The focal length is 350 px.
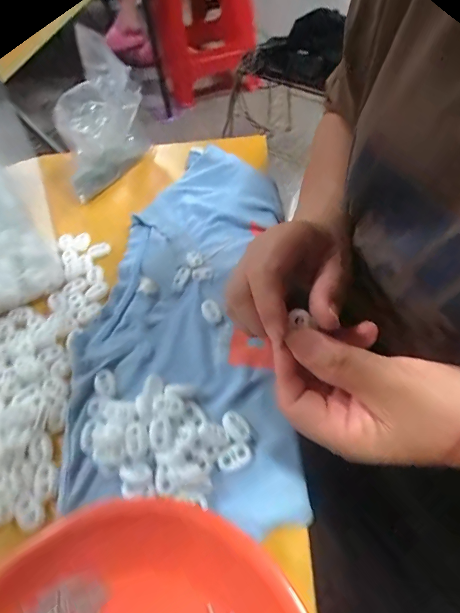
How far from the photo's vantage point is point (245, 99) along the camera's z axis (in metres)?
1.20

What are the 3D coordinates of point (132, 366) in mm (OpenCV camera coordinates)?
(-76, 47, 271)

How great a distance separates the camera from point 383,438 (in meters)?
0.17

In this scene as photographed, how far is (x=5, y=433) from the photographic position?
243mm

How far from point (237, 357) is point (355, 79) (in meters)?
0.29

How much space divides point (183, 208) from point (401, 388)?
0.28 m

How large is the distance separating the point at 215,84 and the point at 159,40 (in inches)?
23.66

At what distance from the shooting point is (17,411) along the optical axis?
0.25m

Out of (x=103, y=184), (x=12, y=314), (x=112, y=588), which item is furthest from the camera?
(x=103, y=184)

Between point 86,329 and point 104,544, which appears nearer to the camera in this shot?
point 104,544

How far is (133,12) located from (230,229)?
2078mm

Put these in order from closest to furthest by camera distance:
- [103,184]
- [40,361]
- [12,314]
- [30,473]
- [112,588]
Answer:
1. [112,588]
2. [30,473]
3. [40,361]
4. [12,314]
5. [103,184]

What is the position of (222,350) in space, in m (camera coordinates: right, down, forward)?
(-0.006, 0.035, 0.272)

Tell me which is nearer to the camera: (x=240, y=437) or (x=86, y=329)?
(x=240, y=437)

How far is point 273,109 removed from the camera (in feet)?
4.33

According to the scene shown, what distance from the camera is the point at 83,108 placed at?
0.36 m

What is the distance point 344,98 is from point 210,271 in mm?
221

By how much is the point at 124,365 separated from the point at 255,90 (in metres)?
1.29

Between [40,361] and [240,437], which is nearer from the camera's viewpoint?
[240,437]

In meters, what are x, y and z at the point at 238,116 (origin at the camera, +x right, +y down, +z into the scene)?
(0.028, -0.653, 1.188)

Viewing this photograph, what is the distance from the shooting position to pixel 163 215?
361mm

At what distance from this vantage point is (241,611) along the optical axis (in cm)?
17.6

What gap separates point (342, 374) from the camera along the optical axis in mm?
179
